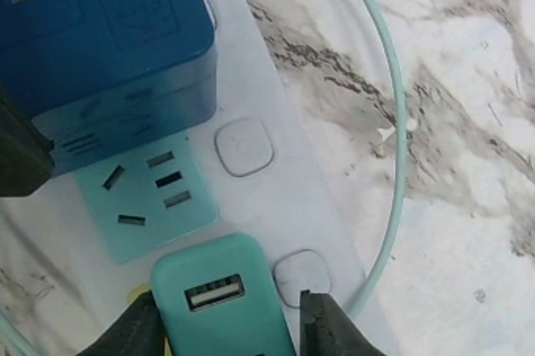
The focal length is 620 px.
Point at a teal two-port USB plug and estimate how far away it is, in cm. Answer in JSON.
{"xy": [225, 319], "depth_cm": 13.1}
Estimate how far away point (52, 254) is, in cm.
20.2
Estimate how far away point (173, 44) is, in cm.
11.9
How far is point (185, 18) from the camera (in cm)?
12.0
